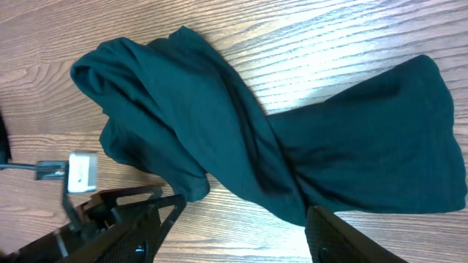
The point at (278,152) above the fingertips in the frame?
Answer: yes
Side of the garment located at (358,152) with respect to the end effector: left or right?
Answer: right
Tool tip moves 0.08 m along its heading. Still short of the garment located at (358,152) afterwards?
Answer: yes
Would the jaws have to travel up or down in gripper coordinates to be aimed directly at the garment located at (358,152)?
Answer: down
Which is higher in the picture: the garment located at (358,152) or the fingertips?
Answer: the garment located at (358,152)
